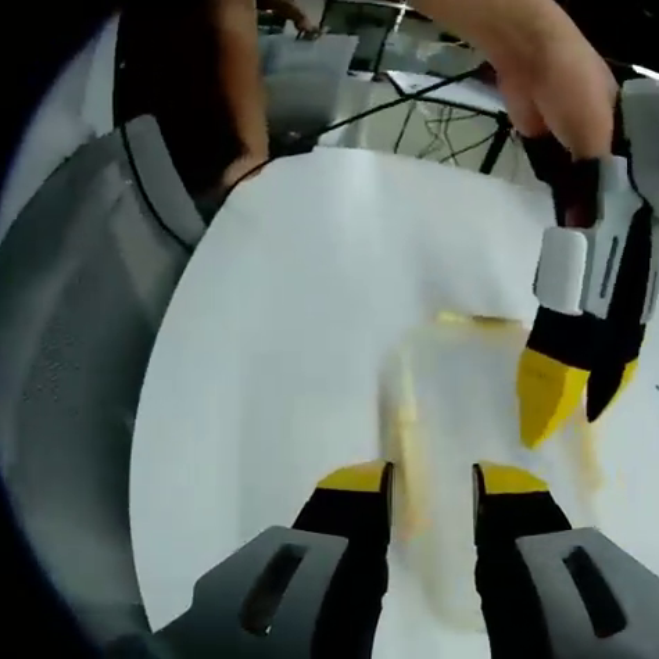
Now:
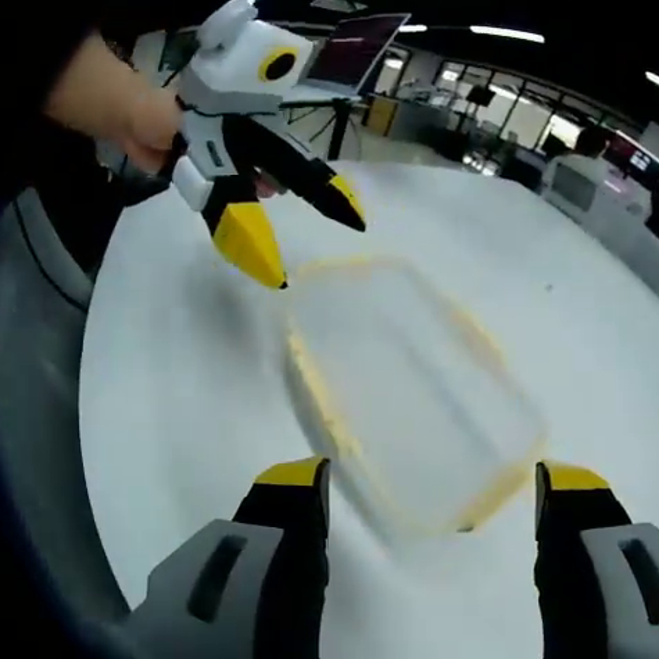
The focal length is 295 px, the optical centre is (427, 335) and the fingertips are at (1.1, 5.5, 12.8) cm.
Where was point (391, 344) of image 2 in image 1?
[499, 414]
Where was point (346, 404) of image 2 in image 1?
[435, 461]
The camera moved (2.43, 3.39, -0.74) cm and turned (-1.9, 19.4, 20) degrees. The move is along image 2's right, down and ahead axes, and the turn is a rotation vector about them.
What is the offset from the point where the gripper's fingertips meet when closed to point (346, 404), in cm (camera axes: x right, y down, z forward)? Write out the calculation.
Same point in image 1: (435, 461)
Lens distortion: small
With the camera's turn undone = (435, 461) rotated by (1.9, -19.4, -20) degrees = (378, 460)
Shift in y = 460 - 404 = 56 px
Pixels from centre = 460 - 335 = 125 px
Depth = (focal length × move down - pixels from centre × move ahead) / shift = (295 × 3.39 - 125 × (-0.74)) / 56 = (1000.05 - (-92.5)) / 56 = 1092.55 / 56 = 19.5 cm
Right of the camera ≈ -5.7 cm
Down from the camera ≈ 4.8 cm
Offset = (right, down, depth) - fingertips = (-5.7, 4.8, 19.5) - (1.1, 5.5, 12.8) = (-6.8, -0.7, 6.7) cm
If I closed now, would that point be between the fingertips? no
